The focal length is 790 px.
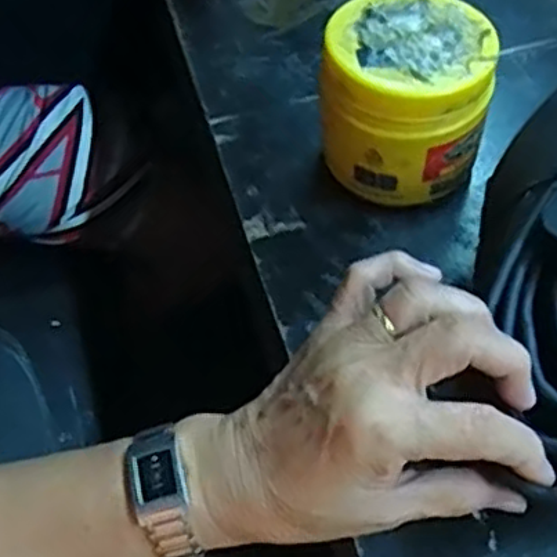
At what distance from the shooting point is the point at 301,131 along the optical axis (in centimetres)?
50.1

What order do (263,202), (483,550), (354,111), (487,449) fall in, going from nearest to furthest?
(487,449), (483,550), (354,111), (263,202)

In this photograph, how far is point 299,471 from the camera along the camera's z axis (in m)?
0.304

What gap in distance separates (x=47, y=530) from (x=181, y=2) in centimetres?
38.6

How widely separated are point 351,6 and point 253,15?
152 mm

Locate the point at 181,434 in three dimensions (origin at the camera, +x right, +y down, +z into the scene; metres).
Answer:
(-0.041, 0.066, 0.340)

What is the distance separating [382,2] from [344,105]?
6.7 cm

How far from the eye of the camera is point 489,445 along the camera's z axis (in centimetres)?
29.3

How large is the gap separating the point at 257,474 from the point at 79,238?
42.9 cm

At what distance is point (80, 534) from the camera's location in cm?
32.5

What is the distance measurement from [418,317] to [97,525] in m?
0.154

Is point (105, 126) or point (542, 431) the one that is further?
point (105, 126)

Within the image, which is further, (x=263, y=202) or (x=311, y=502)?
(x=263, y=202)

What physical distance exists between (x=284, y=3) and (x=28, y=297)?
33.5 cm

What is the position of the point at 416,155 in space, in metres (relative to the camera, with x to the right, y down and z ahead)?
(0.074, -0.066, 0.418)

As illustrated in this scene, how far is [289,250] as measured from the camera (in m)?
0.454

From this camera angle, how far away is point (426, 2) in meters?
0.425

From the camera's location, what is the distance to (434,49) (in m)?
0.400

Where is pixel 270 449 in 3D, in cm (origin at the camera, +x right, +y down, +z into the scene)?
(-0.3, 6.8, 31.7)

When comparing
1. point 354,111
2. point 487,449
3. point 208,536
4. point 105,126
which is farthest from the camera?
point 105,126

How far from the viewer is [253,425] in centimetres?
33.1

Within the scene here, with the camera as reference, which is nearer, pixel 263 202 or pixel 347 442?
pixel 347 442

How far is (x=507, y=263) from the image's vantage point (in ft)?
1.126
